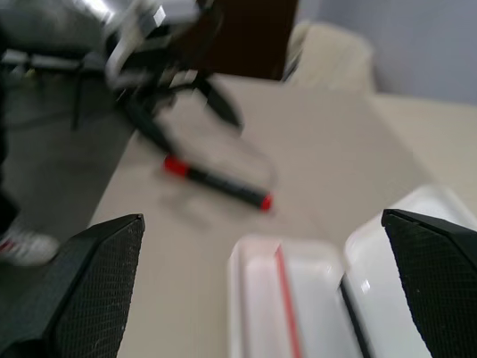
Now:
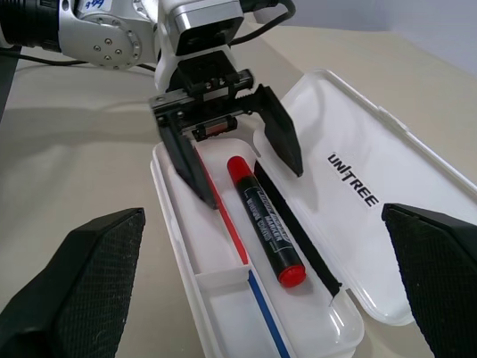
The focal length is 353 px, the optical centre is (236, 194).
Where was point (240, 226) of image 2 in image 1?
[311, 351]
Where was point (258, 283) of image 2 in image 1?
out of view
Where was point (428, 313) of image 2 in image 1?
on the gripper
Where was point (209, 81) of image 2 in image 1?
moved
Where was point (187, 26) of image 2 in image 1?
moved
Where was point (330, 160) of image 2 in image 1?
hidden
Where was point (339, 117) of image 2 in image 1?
hidden
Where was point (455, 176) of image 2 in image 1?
out of view
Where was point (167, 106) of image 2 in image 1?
moved
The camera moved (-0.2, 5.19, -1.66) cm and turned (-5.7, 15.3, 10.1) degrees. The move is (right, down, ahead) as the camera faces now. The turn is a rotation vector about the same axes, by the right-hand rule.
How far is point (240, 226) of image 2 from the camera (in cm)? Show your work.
Same point in image 1: (311, 351)
Lens distortion: small
With the camera's turn undone = (311, 351) rotated by (5.7, -15.3, -10.1) degrees = (237, 300)
Parallax in y = 300 − 226 = 74 px
Pixels from centre = 300 − 194 = 106 px
Depth = (focal length × move down − pixels from centre × move ahead) / parallax = (353 × 5.19 − 106 × (-1.66)) / 74 = (1832.07 − (-175.96)) / 74 = 2008.03 / 74 = 27.1 cm
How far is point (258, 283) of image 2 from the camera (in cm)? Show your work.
Same point in image 1: out of view, so can't triangulate
Estimated depth ≈ 21.4 cm
